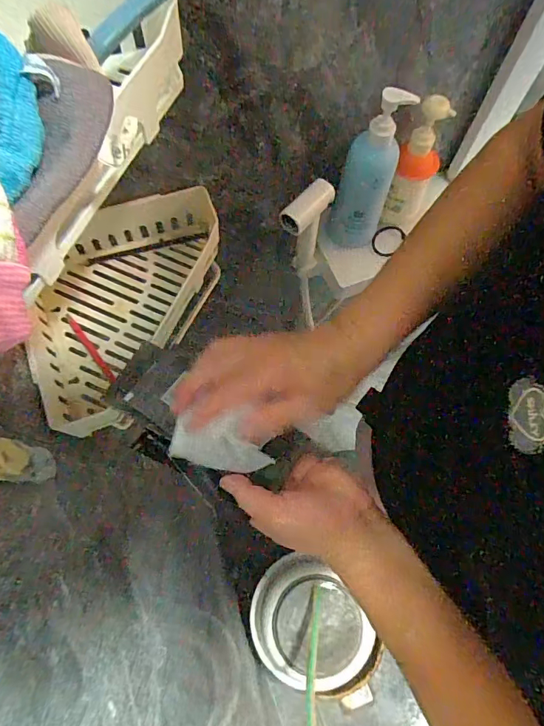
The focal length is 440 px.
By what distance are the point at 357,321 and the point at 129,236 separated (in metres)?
0.35

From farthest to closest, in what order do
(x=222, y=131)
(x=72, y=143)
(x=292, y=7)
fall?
(x=222, y=131) > (x=292, y=7) > (x=72, y=143)

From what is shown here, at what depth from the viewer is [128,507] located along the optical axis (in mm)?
499

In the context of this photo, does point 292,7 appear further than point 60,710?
Yes

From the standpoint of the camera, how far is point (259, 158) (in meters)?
0.57

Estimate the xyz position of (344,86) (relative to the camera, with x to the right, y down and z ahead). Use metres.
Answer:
(0.087, -0.332, 0.526)

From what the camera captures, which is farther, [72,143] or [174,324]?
[174,324]

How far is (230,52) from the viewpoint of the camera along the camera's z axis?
0.43 metres

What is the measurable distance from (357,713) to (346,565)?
1.55 m

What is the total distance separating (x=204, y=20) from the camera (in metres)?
0.39

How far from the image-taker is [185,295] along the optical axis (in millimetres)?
571

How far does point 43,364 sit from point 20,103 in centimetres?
33.2

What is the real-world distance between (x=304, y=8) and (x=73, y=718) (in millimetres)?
634

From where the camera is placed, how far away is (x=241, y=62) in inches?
17.49

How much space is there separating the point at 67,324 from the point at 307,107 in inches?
15.62

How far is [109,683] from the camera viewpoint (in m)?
0.39

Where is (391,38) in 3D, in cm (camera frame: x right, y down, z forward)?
(13.6, -37.1, 50.2)

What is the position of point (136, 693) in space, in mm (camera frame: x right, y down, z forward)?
(-134, 327, 434)

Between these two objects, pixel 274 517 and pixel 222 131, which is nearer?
pixel 274 517

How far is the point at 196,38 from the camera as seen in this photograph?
0.40m

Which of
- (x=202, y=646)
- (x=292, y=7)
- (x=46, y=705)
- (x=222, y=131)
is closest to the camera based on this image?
(x=46, y=705)

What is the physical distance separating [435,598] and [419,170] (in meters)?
0.53

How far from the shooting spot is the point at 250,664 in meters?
1.22
